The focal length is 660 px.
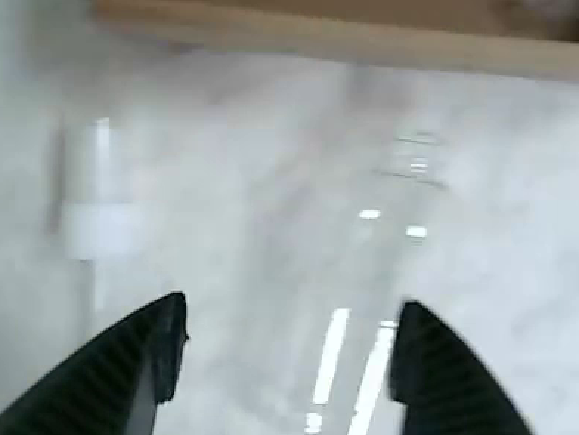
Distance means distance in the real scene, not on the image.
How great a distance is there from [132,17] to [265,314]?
0.102 m

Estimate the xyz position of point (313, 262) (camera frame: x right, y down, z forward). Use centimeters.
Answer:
(0.8, 1.5, 21.6)

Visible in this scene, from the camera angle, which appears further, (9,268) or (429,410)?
(9,268)

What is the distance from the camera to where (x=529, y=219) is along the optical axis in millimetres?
216

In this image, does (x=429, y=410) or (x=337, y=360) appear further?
(x=337, y=360)

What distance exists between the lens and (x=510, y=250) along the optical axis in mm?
217

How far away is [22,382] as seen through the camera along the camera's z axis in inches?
8.65

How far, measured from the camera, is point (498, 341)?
22.0 centimetres

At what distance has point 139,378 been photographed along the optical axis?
0.105m

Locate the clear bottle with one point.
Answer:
(361, 338)

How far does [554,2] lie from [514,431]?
0.150 m

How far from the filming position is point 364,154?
212mm

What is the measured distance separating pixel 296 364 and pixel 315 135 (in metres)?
0.075

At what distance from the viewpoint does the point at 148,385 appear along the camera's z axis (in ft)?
0.363

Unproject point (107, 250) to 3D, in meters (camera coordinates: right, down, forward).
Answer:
(-0.060, 0.011, 0.214)

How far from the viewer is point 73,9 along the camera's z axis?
0.205 meters

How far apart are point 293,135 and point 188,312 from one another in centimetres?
6.7
